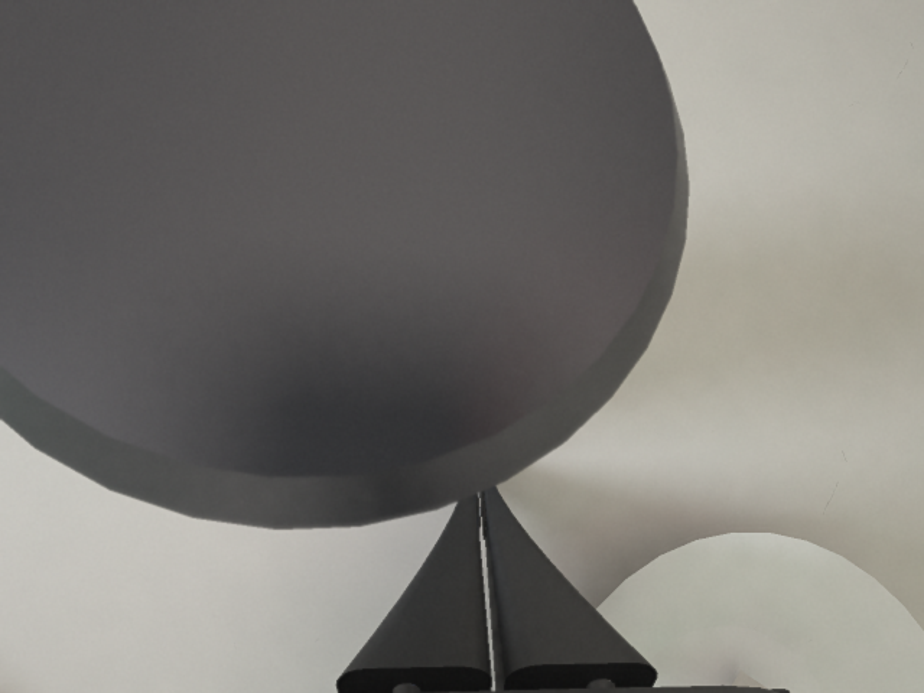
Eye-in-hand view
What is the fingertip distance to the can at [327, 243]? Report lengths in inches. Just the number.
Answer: 4.9
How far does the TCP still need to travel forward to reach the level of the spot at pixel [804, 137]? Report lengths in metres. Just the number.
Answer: 0.115
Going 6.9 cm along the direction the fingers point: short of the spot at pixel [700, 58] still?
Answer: yep
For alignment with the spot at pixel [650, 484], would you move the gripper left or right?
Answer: right
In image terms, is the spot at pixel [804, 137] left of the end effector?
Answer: nope
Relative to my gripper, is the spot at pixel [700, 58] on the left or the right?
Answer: right
